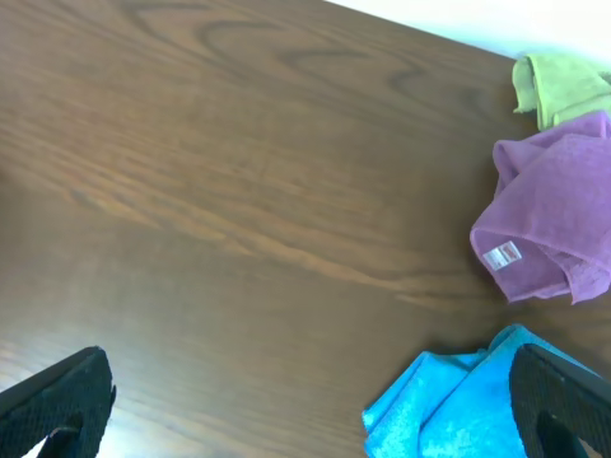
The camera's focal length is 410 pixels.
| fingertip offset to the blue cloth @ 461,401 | Right 13.1 centimeters, down 20.6 centimeters, forward 18.3 centimeters |
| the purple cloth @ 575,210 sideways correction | Right 26.3 centimeters |
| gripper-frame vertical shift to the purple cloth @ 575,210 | Down 8.0 centimeters |
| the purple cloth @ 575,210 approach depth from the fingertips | 30.1 centimeters |
